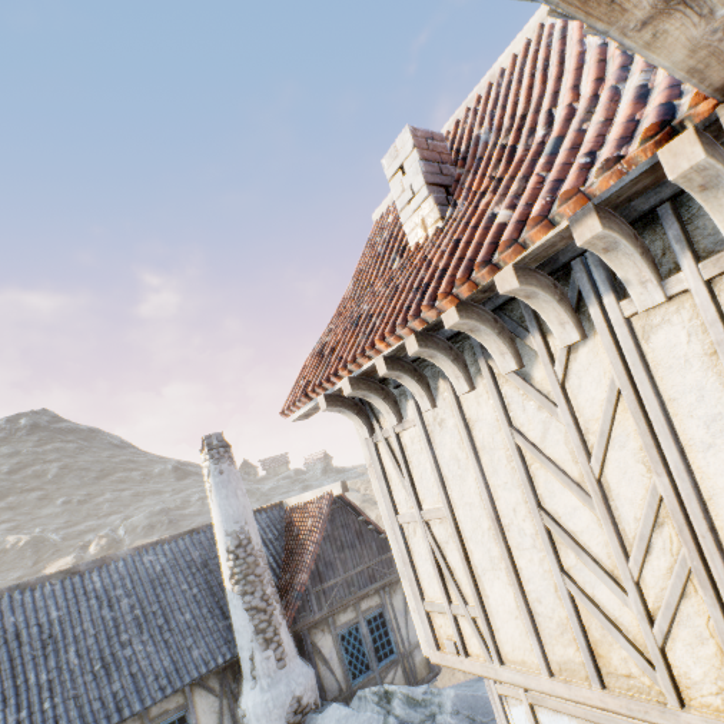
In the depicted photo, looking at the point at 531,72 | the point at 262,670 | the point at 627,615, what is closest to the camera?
the point at 627,615

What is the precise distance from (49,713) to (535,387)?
36.1 feet

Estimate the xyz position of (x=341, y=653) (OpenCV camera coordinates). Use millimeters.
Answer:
(-505, 7441, 11138)

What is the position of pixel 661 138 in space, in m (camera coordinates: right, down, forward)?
(1.25, -0.92, 1.90)

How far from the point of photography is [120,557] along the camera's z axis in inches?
464

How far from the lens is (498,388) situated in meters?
3.39

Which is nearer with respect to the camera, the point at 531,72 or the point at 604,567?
the point at 604,567

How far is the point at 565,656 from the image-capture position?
10.2 feet

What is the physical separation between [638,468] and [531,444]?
0.74 m

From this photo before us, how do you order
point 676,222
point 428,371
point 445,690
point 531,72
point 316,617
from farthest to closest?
point 316,617 → point 445,690 → point 531,72 → point 428,371 → point 676,222

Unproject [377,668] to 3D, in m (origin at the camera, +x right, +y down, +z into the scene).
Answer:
(0.42, 8.14, 11.47)

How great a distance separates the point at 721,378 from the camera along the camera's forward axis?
2193 mm

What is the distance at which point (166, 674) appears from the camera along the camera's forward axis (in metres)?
9.52

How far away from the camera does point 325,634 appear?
36.6 ft

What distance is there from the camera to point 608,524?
271 cm

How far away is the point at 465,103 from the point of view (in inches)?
234

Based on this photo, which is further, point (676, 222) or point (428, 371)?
point (428, 371)

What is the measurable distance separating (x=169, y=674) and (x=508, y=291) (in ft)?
36.3

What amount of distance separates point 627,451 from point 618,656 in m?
1.42

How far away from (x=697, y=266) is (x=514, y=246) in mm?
903

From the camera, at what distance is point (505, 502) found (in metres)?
3.46

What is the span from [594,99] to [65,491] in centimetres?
9506

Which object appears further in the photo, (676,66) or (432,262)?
(432,262)
